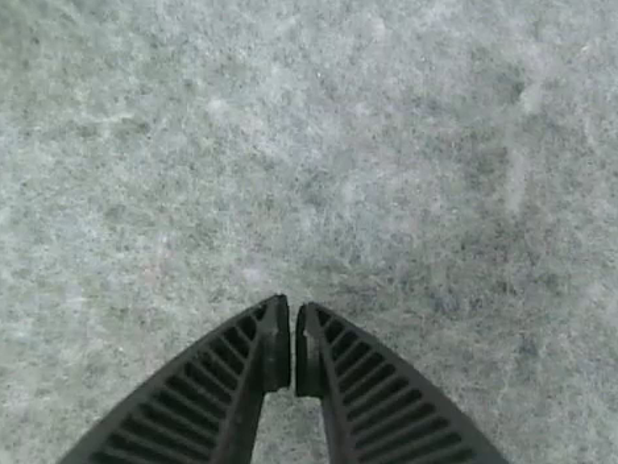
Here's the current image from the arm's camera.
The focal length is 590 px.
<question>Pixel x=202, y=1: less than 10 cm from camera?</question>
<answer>no</answer>
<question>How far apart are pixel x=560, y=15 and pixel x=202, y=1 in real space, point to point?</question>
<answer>11.3 cm</answer>
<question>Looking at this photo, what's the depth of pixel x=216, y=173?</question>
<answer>16.3 cm</answer>
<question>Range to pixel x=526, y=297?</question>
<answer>17.1 cm</answer>
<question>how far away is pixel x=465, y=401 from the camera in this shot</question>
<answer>16.4 cm</answer>
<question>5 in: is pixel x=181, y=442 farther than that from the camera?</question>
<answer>no</answer>
